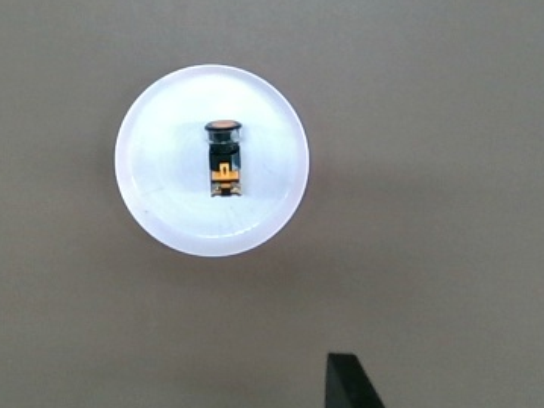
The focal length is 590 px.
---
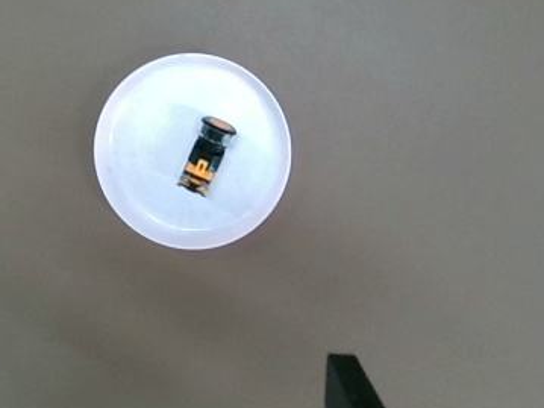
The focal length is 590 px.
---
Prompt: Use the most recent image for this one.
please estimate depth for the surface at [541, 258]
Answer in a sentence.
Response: I'd say 24 in.

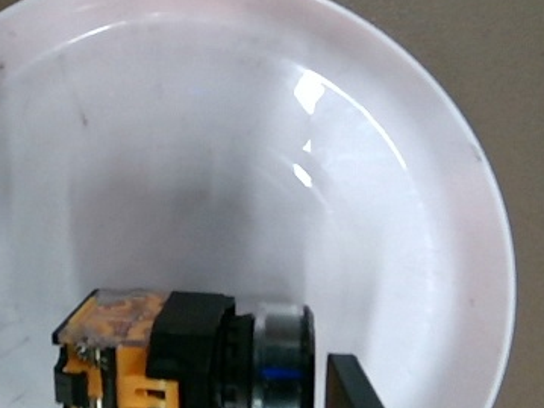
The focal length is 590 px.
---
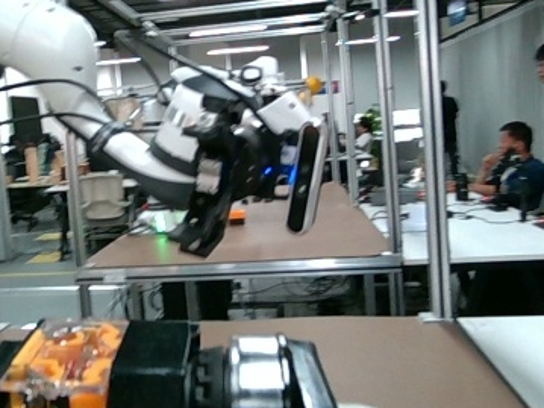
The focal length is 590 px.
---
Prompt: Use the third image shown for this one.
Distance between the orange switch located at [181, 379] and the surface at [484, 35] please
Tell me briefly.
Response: Roughly 5 in in a straight line.

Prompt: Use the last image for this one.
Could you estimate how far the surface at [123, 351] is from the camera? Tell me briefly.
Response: About 5 in from the camera.

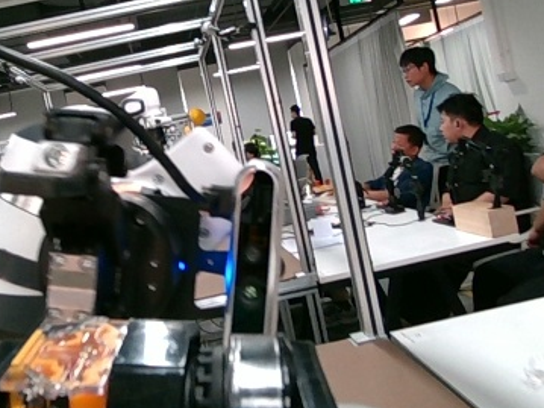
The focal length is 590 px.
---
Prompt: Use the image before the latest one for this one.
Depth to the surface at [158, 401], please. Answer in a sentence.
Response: It's 5 in away.

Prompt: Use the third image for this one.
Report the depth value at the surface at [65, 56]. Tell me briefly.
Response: About 6 in.

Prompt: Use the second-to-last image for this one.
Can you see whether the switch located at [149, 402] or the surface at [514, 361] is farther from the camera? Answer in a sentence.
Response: The more distant is the surface at [514, 361].

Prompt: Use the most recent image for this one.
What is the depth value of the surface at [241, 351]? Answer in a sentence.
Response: I'd say 5 in.

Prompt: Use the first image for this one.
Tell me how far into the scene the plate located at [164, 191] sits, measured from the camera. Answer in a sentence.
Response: That's 23 in.

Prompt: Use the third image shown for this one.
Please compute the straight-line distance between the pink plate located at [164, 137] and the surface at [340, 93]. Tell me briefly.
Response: ~2 in

